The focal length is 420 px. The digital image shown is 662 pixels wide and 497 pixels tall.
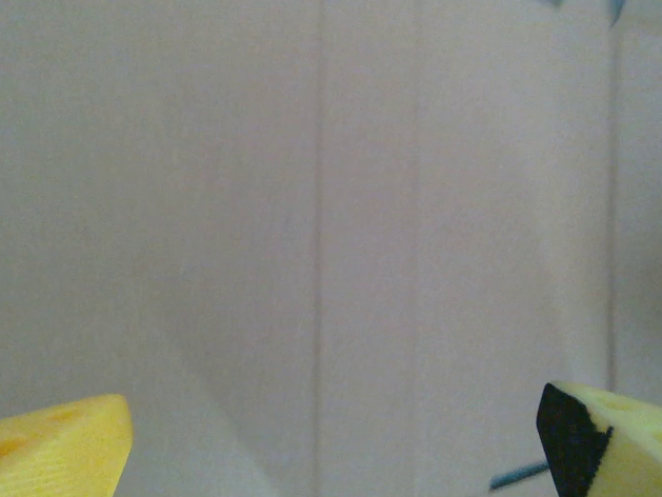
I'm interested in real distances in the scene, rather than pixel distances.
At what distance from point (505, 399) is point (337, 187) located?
0.153 m

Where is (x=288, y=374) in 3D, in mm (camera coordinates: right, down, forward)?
(-17, 52, 169)

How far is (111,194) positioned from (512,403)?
225 millimetres

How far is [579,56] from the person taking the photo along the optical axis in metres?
0.263

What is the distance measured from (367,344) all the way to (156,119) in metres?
0.126

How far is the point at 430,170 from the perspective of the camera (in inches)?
8.08

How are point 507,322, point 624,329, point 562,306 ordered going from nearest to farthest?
point 507,322 < point 562,306 < point 624,329

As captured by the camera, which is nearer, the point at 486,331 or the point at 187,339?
the point at 187,339

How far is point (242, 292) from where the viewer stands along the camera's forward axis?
0.161 meters

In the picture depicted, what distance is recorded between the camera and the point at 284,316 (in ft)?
0.554

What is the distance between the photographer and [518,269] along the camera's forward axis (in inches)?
9.23

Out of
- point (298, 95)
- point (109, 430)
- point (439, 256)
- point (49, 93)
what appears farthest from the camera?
point (439, 256)

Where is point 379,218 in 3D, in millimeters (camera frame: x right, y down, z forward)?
(22, -14, 191)

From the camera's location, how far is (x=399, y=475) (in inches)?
7.69

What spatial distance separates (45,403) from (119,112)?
9.9 centimetres

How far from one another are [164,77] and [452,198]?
14.2cm

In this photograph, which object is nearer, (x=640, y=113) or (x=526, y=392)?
(x=526, y=392)

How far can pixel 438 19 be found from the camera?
0.208 m

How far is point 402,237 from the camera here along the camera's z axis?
0.197 m

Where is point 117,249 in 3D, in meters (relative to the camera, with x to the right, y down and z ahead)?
(-0.073, 0.000, 0.140)

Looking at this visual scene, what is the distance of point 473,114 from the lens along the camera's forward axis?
219 millimetres

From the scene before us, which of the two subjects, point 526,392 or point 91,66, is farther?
point 526,392

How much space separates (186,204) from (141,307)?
0.040 metres
